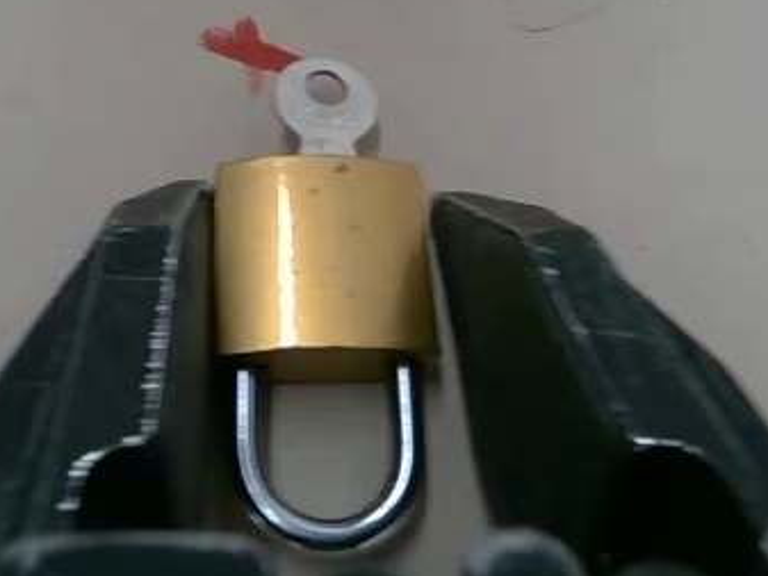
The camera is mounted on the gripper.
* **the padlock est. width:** 2.3 cm.
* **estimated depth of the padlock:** 9.4 cm.
